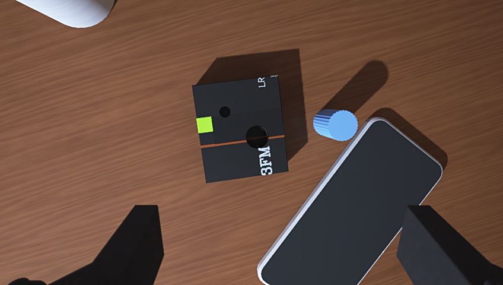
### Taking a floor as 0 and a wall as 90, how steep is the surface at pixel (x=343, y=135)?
0°

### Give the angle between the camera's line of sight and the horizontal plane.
81°

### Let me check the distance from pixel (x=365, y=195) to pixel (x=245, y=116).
104 mm

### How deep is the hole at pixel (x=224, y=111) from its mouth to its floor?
7 mm

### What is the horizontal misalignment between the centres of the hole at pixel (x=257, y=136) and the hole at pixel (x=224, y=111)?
26 mm

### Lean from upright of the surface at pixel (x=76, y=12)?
0°

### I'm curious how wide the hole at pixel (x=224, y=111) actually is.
7 mm

